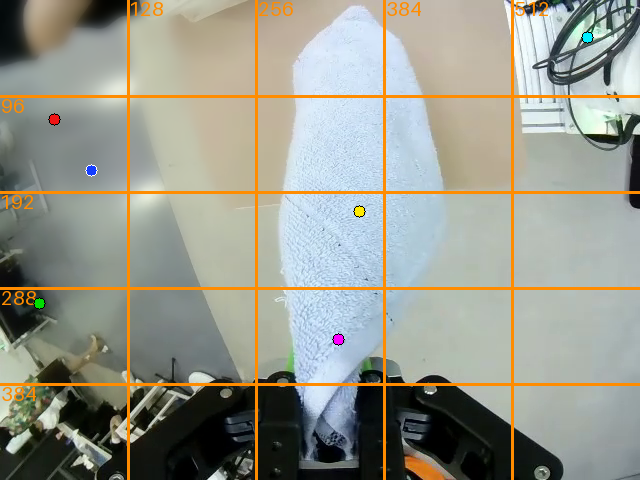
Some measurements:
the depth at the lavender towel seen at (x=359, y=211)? 0.13 metres.
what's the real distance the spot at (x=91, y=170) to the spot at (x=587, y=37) 2.70 metres.
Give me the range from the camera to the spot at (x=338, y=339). 0.11 metres.
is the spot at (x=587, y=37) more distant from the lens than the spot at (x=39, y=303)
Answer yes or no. No.
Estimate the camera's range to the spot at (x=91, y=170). 2.16 metres.
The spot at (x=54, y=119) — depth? 2.09 metres.
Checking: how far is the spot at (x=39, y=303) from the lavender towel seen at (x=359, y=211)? 5.13 metres.
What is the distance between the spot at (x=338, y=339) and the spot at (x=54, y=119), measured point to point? 2.97 metres.
